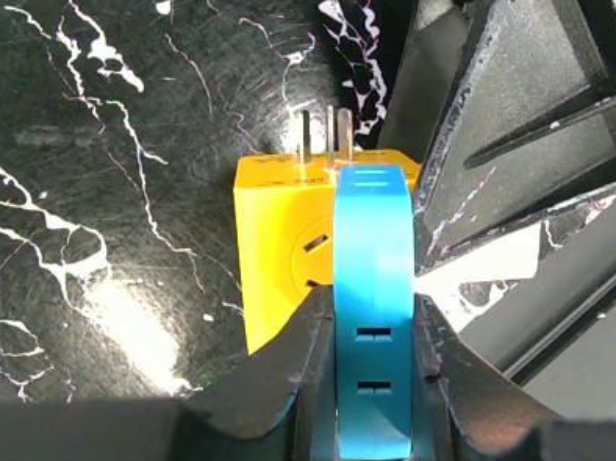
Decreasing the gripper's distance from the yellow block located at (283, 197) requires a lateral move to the left.
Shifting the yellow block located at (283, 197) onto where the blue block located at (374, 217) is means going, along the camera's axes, 2.6 cm to the right, 0.6 cm down and 4.9 cm back.
